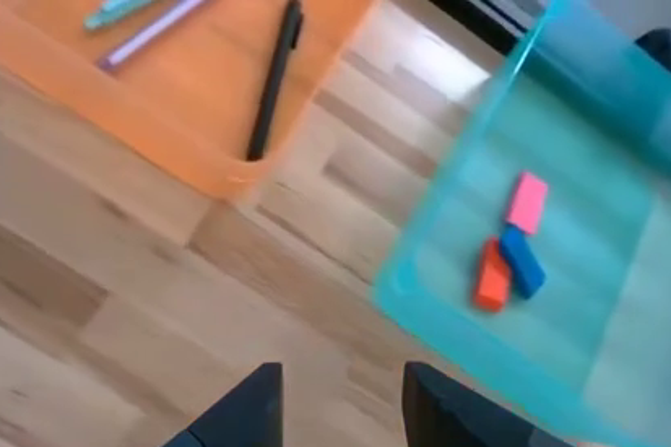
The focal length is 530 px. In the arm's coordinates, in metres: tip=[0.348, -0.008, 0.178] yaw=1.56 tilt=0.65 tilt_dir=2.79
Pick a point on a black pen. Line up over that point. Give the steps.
Black pen: at (277, 90)
Going straight down, the gripper lands at: (235, 409)
Offset right in the picture ≈ 0.019 m
Offset up in the picture ≈ 0.202 m
Picture right, in the arm's axes = (cos(yaw), sin(yaw)) = (cos(1.56), sin(1.56)) = (0.011, 1.000)
Picture up, in the arm's axes = (-sin(yaw), cos(yaw)) = (-1.000, 0.011)
Move = offset right × picture right + offset up × picture up = 0.019 × (0.011, 1.000) + 0.202 × (-1.000, 0.011) = (-0.202, 0.021) m
Target = tip + move = (0.348, -0.008) + (-0.202, 0.021) = (0.146, 0.013) m
Distance to move = √((-0.202)² + 0.021²) = 0.203 m
Lined up before moving (within 0.02 m)? 0.203 ≥ 0.02, so no
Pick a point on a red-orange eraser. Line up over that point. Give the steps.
Red-orange eraser: at (491, 278)
Going straight down, the gripper lands at: (235, 409)
Offset right in the picture ≈ 0.168 m
Offset up in the picture ≈ 0.088 m
Picture right, in the arm's axes = (cos(yaw), sin(yaw)) = (cos(1.56), sin(1.56)) = (0.011, 1.000)
Picture up, in the arm's axes = (-sin(yaw), cos(yaw)) = (-1.000, 0.011)
Move = offset right × picture right + offset up × picture up = 0.168 × (0.011, 1.000) + 0.088 × (-1.000, 0.011) = (-0.086, 0.169) m
Target = tip + move = (0.348, -0.008) + (-0.086, 0.169) = (0.262, 0.161) m
Distance to move = √((-0.086)² + 0.169²) = 0.190 m
Lined up before moving (within 0.02 m)? 0.190 ≥ 0.02, so no
